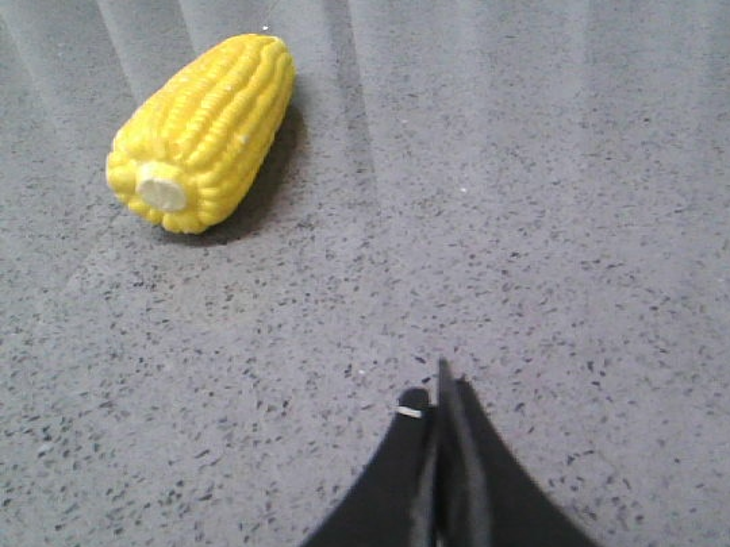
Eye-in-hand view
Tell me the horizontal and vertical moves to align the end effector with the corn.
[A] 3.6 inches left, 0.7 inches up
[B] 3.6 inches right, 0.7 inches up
A
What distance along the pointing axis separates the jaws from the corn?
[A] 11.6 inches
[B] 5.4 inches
B
